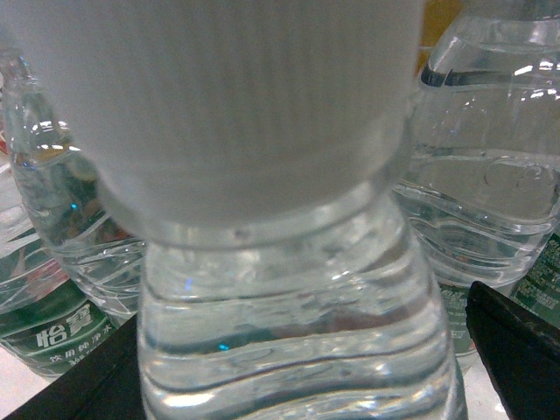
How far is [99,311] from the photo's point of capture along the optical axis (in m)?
0.16

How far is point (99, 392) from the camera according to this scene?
0.211ft

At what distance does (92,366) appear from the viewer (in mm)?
70

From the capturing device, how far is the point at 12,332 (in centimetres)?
14.3

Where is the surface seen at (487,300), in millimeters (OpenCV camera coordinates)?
(52, 22, 90)

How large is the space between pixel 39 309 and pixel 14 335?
0.058 feet

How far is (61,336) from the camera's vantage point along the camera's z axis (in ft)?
0.50

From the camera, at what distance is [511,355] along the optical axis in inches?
3.23

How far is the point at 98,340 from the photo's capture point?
0.17 m

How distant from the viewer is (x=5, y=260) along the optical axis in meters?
0.13

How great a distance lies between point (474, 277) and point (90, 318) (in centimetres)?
16.0

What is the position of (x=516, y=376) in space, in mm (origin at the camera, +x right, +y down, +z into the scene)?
(54, 37, 81)

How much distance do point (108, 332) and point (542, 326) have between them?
172 millimetres

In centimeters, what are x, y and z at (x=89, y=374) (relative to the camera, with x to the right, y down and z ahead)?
(-3.8, 3.1, 6.8)

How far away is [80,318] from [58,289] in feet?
0.07

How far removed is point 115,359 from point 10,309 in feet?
0.32

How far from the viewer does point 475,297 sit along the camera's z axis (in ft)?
0.31
